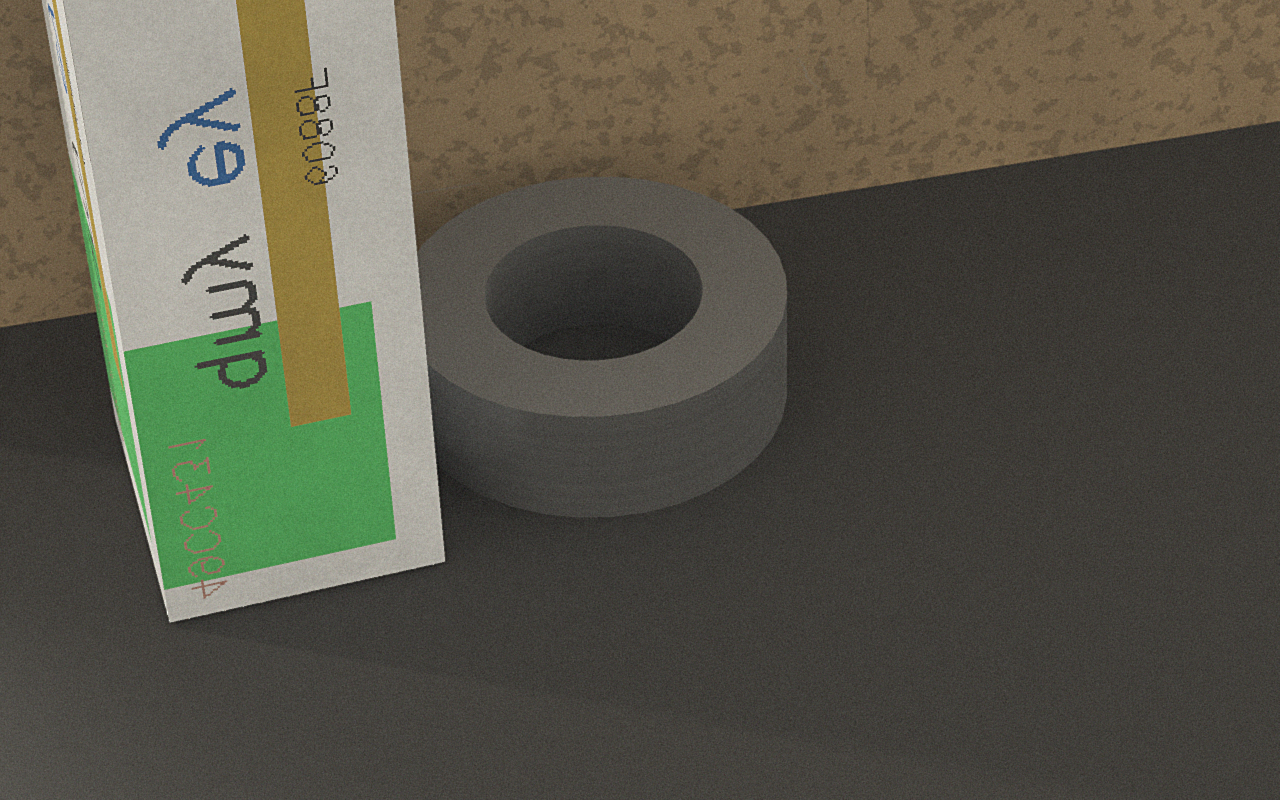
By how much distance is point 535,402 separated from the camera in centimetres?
44.3

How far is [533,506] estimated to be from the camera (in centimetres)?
45.4

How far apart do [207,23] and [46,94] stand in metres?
0.09

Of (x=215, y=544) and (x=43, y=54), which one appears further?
(x=43, y=54)

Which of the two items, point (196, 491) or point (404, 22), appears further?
point (404, 22)

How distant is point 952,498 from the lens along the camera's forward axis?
45.4 cm

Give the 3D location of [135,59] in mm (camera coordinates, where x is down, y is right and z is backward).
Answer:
(-41, -61, -380)

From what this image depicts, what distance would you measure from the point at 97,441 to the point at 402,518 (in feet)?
0.19

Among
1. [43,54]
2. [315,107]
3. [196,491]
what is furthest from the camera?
[43,54]

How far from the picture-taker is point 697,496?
45.6 cm

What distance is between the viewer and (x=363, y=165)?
399 mm

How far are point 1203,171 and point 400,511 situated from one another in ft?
0.51

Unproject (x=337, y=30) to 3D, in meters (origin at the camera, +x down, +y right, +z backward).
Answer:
(-0.045, -0.037, -0.386)

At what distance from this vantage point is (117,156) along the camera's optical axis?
0.39 meters

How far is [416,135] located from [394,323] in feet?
0.25

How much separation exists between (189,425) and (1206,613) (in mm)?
141

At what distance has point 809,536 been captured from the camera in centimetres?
44.9

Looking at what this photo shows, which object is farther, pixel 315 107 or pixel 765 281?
pixel 765 281

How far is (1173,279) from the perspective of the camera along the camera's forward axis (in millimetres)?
492

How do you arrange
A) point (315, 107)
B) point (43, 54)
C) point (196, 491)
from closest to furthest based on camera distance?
1. point (315, 107)
2. point (196, 491)
3. point (43, 54)

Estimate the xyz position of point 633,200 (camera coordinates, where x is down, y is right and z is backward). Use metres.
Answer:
(-0.030, -0.001, -0.479)

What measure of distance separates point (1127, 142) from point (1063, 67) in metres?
0.02

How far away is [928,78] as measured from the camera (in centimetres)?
50.1
